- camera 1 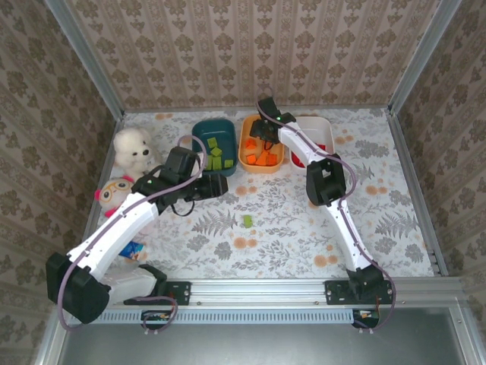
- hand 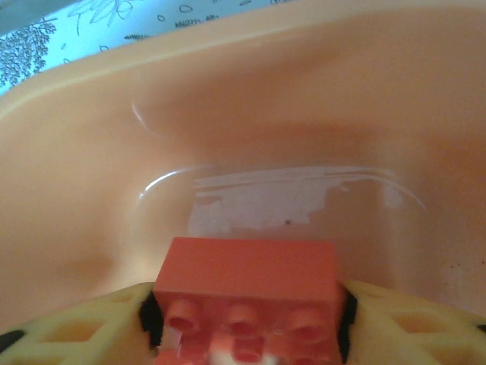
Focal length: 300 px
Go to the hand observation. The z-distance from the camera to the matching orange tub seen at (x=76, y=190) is 9.8 centimetres.
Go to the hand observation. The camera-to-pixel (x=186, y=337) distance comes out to 8.7 centimetres.
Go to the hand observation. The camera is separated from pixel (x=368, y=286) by 8.3 centimetres.
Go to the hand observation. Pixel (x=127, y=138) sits 9.1 centimetres from the camera.
